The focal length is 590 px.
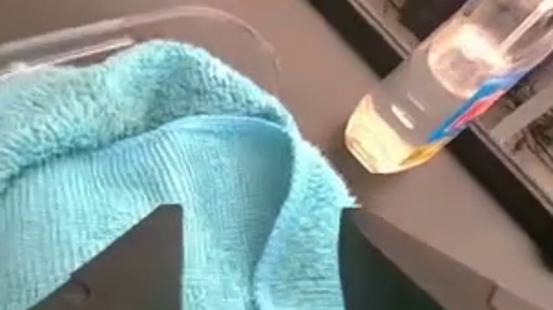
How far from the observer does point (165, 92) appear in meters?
0.169

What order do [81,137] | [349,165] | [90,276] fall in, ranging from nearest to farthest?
[90,276] → [81,137] → [349,165]

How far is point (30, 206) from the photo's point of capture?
13.9 cm

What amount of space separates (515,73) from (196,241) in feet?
0.857

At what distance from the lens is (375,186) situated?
40.4 cm

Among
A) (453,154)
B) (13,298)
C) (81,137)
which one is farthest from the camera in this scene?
(453,154)

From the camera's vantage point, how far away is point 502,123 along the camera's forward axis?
2.229 meters

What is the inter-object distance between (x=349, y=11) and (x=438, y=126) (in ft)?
0.558

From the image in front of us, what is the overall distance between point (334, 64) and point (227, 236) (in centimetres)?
33.5

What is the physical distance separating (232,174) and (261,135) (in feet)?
0.045

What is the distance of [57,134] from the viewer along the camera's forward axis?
0.148m

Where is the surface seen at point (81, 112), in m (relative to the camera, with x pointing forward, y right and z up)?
(0.153, -0.052, 0.011)

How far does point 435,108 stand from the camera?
355 mm

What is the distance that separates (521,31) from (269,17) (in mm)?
190

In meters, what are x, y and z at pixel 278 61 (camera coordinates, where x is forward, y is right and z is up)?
(0.431, 0.000, 0.069)

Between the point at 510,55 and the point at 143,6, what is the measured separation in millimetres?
227

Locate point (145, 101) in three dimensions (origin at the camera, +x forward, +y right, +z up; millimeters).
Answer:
(165, -38, 15)

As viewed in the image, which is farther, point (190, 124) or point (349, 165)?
point (349, 165)

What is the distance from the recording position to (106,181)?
149mm

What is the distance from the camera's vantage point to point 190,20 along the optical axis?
0.403 metres

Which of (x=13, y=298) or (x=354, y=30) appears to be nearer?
(x=13, y=298)

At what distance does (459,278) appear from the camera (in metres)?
0.080

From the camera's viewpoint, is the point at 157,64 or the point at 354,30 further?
the point at 354,30
